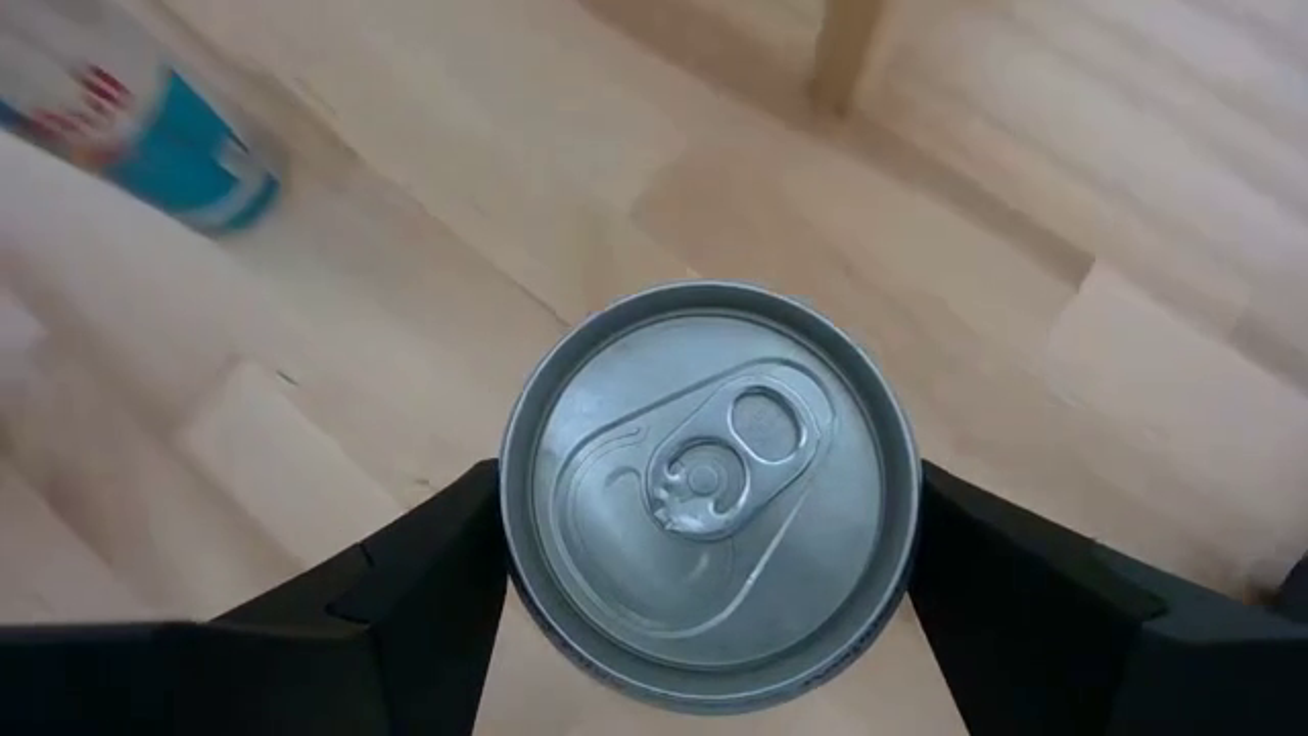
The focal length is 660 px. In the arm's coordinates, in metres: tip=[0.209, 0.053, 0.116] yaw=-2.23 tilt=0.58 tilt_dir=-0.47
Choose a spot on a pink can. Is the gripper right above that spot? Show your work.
Pink can: at (708, 493)
Where the gripper would land: (711, 485)
Offset right in the image ≈ -0.001 m
Offset up in the image ≈ -0.002 m
Image right, in the arm's axes = (cos(yaw), sin(yaw)) = (cos(-2.23), sin(-2.23)) = (-0.612, -0.790)
Image up, in the arm's axes = (-sin(yaw), cos(yaw)) = (0.790, -0.612)
Move = offset right × image right + offset up × image up = -0.001 × (-0.612, -0.790) + (-0.002) × (0.790, -0.612) = (-0.001, 0.002) m
Target = tip + move = (0.209, 0.053) + (-0.001, 0.002) = (0.208, 0.055) m
Length of the move = √((-0.001)² + 0.002²) = 0.002 m
Lined up (within 0.02 m)? 0.002 < 0.02, so yes
